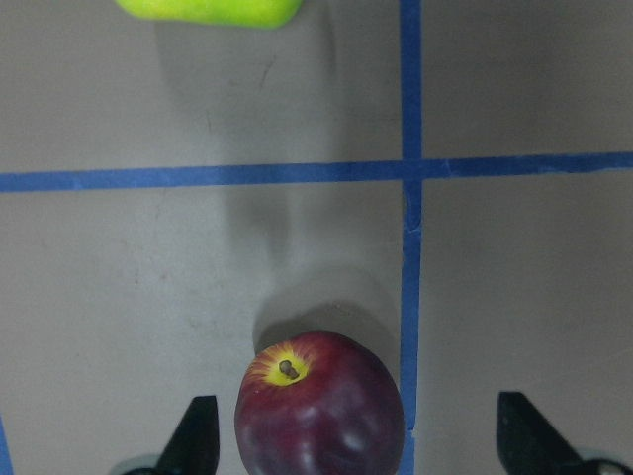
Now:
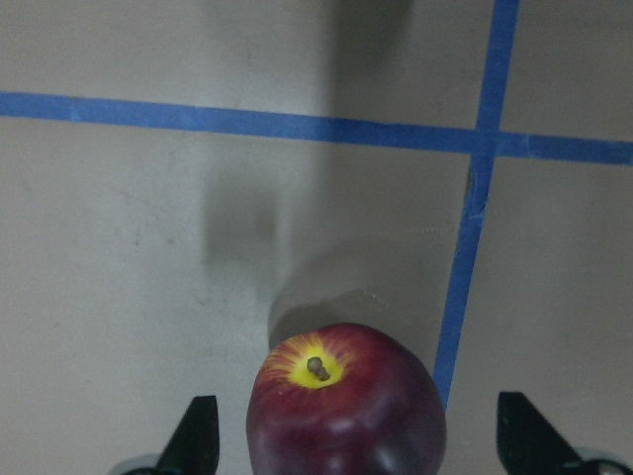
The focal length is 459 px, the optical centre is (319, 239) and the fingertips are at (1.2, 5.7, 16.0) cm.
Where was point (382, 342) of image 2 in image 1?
[339, 343]
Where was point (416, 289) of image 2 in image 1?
[374, 297]
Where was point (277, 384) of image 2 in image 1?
[255, 385]
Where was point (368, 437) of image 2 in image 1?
[330, 422]
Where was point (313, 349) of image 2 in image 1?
[285, 354]
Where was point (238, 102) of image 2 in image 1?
[206, 160]
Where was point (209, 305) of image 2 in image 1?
[201, 327]
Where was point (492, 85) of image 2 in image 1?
[410, 123]
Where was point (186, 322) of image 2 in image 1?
[183, 343]
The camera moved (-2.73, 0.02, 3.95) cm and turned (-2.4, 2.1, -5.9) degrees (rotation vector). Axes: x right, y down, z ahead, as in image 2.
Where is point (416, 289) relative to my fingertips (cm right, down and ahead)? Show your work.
In image 1: (374, 297)
Lens distortion: small
Without the rotation = (374, 297) rotated by (2.4, -2.1, 5.9) degrees = (352, 282)
Disparity in x = 352 − 416 = -64 px
Pixels from centre = 352 − 319 = 33 px
Depth = (focal length × move right − pixels from centre × move ahead) / disparity = (459 × (-2.73) − 33 × 3.95) / (-64) = (-1253.07 − 130.35) / (-64) = -1383.42 / (-64) = 21.6 cm
Right of the camera = (x − centre x) × depth / focal length = (416 − 319) × 21.6 / 459 = 4.6 cm
Down from the camera = (y − centre y) × depth / focal length = (289 − 239) × 21.6 / 459 = 2.4 cm
From the fingertips = (right, down, depth) − fingertips = (4.6, 2.4, 21.6) − (1.2, 5.7, 16.0) = (3.4, -3.3, 5.6) cm
Between the fingers? no
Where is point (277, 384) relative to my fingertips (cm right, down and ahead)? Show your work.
In image 1: (255, 385)
Lens distortion: small
Without the rotation = (255, 385) rotated by (2.4, -2.1, 5.9) degrees = (225, 357)
Disparity in x = 225 − 277 = -52 px
Pixels from centre = 225 − 319 = -94 px
Depth = (focal length × move right − pixels from centre × move ahead) / disparity = (459 × (-2.73) − (-94) × 3.95) / (-52) = (-1253.07 − (-371.3)) / (-52) = -881.77 / (-52) = 17.0 cm
Right of the camera = (x − centre x) × depth / focal length = (277 − 319) × 17.0 / 459 = -1.6 cm
Down from the camera = (y − centre y) × depth / focal length = (384 − 239) × 17.0 / 459 = 5.4 cm
From the fingertips = (right, down, depth) − fingertips = (-1.6, 5.4, 17.0) − (1.2, 5.7, 16.0) = (-2.8, -0.3, 1.0) cm
Between the fingers? maybe
